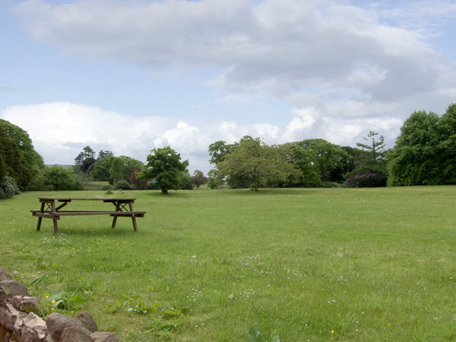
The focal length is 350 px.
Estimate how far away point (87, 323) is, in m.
3.443
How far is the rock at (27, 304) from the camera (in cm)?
395.9
